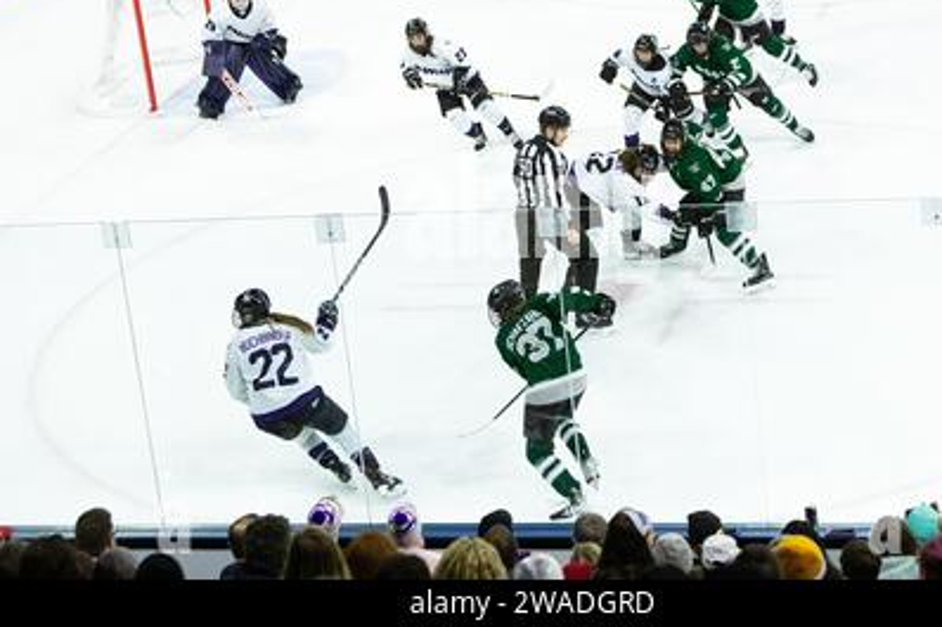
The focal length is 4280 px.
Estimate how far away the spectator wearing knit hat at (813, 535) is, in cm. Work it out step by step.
Edge pixels: (788, 521), (842, 578)
Physical size ≈ 19.8 cm
Size in the image = sqrt((842 - 788)^2 + (578 - 521)^2) = 79 px
Distance = focal length * physical size / size in the image = 4280 * 19.8 / 79 = 1072.7 cm
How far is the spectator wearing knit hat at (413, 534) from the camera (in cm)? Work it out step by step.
Edge pixels: (394, 507), (431, 573)
Physical size ≈ 21.1 cm
Size in the image = sqrt((431 - 394)^2 + (573 - 507)^2) = 76 px
Distance = focal length * physical size / size in the image = 4280 * 21.1 / 76 = 1188.3 cm
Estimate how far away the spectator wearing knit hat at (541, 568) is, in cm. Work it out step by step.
Edge pixels: (513, 569), (563, 570)
Physical size ≈ 11.1 cm
Size in the image = sqrt((563 - 513)^2 + (570 - 569)^2) = 50 px
Distance = focal length * physical size / size in the image = 4280 * 11.1 / 50 = 950.2 cm
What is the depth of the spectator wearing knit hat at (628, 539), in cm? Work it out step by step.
Edge pixels: (625, 509), (624, 579)
Physical size ≈ 15.7 cm
Size in the image = sqrt((625 - 624)^2 + (579 - 509)^2) = 70 px
Distance = focal length * physical size / size in the image = 4280 * 15.7 / 70 = 959.9 cm
